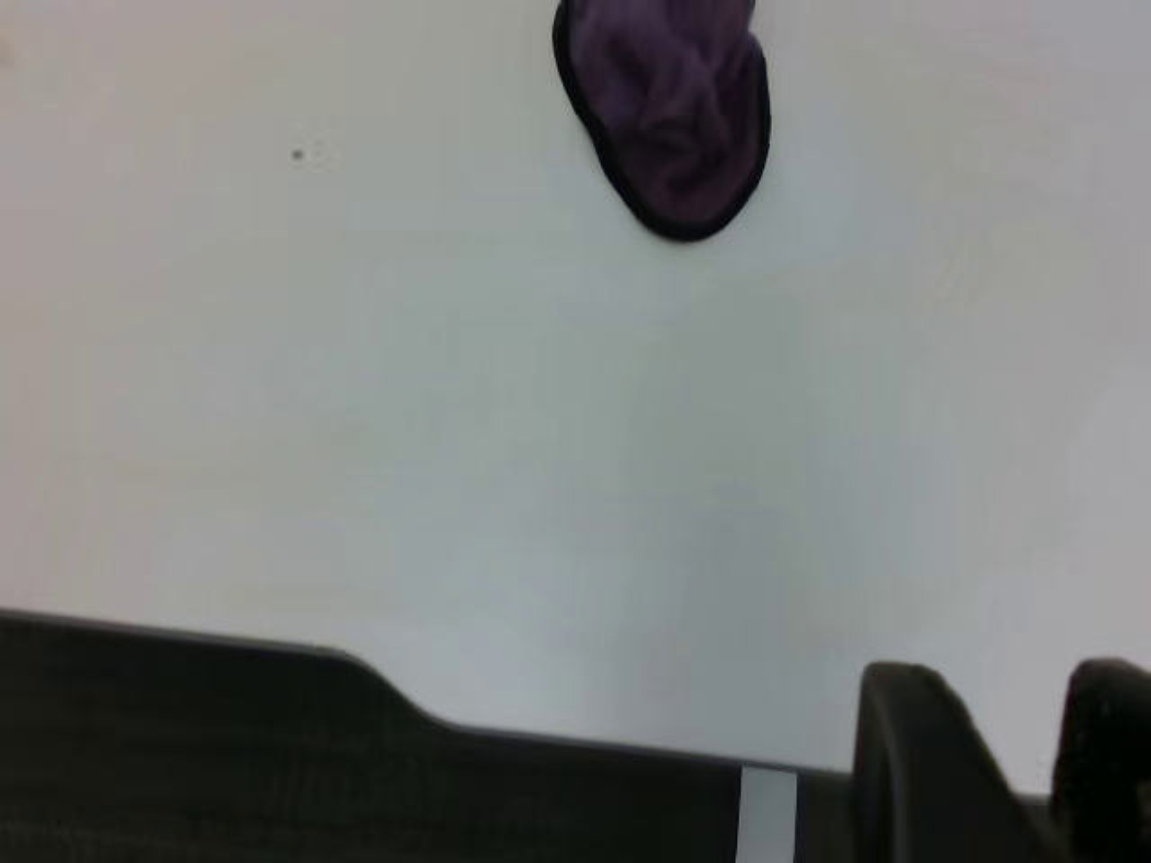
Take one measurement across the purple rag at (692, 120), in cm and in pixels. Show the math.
Actual size ≈ 9.7 cm
Endpoints: (581, 120), (768, 120)
Size in pixels = 768 - 581 = 187 px
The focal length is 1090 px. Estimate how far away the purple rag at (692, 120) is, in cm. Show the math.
Depth = focal length × actual size / size in pixels = 1090 × 9.7 / 187 = 56.5 cm
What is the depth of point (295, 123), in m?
0.567
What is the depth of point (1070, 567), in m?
0.493
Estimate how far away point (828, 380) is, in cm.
52.2
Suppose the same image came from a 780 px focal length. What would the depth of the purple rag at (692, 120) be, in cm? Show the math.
Depth = focal length × actual size / size in pixels = 780 × 9.7 / 187 = 40.5 cm
